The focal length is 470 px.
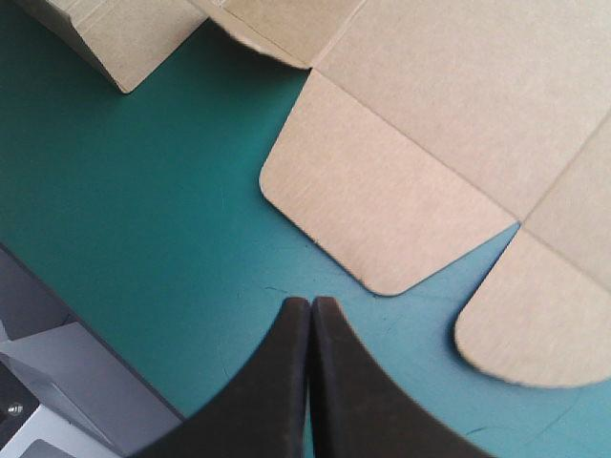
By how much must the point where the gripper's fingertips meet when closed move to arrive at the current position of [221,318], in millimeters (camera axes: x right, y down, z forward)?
(-55, 40, 183)

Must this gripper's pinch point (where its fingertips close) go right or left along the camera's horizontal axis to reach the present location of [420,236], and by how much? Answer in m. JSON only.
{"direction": "right", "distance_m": 0.073}

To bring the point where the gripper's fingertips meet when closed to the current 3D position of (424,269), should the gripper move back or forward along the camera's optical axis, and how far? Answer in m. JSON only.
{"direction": "forward", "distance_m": 0.177}

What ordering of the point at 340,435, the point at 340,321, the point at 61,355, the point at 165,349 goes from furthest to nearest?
1. the point at 61,355
2. the point at 165,349
3. the point at 340,321
4. the point at 340,435

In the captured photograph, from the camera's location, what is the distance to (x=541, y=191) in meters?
0.312

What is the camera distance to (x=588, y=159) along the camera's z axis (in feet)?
1.039

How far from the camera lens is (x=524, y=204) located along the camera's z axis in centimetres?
31.0

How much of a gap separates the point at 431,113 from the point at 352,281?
131mm

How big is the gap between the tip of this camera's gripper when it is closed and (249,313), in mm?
189

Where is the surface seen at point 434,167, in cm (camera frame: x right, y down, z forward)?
(8.8, -2.7, 31.8)

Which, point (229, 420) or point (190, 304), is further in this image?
point (190, 304)

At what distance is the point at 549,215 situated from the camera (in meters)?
0.305

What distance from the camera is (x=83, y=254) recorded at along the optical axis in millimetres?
326

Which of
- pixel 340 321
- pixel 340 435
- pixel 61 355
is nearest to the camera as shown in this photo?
pixel 340 435

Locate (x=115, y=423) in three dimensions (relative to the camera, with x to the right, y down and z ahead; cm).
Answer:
(-20.2, 23.1, 50.9)

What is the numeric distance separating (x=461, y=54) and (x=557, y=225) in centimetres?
13.9

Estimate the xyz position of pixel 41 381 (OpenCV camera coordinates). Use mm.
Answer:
(-269, 178, 487)

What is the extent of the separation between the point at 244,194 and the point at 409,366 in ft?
0.509

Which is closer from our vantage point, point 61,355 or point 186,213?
point 186,213

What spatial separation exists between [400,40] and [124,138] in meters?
0.217

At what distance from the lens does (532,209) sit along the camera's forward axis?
0.308 meters

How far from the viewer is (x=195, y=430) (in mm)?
65

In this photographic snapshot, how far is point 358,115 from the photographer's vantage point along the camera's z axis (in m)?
0.334

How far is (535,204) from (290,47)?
0.204 m

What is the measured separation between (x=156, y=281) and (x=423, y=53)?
249mm

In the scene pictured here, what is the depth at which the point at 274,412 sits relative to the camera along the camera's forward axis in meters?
0.070
